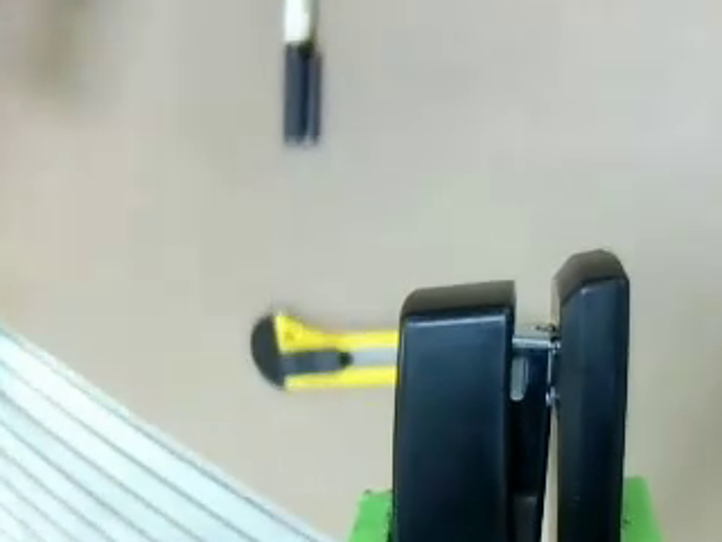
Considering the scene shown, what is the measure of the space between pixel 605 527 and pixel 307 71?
30.0 centimetres

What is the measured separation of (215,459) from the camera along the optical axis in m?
0.429

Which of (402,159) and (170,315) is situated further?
(170,315)

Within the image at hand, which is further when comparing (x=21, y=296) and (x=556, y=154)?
(x=21, y=296)

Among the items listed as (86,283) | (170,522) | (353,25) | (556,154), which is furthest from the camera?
(170,522)

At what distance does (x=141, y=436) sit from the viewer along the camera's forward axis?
651 millimetres

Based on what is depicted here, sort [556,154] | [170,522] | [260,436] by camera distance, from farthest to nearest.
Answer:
[170,522]
[260,436]
[556,154]

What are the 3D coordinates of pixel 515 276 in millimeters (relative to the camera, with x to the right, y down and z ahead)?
(65, 2, 341)

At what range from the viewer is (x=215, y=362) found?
1.387 ft

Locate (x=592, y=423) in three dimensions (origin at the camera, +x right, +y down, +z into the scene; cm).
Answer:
(3.4, 2.2, 11.6)

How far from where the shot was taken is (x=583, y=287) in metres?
0.118

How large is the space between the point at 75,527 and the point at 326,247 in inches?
18.53

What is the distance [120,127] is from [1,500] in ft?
1.618

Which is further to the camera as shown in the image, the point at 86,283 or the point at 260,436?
the point at 86,283

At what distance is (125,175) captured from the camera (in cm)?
44.3

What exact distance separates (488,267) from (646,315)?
0.230 ft

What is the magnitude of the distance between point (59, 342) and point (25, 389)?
0.903 feet

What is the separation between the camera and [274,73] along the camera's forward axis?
391 mm

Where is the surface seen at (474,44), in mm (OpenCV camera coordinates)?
(47, -98, 341)

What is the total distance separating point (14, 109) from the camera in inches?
19.25

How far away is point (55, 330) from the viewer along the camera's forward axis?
1.584 feet

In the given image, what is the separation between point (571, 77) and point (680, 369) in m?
0.127

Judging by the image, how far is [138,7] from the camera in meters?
0.432
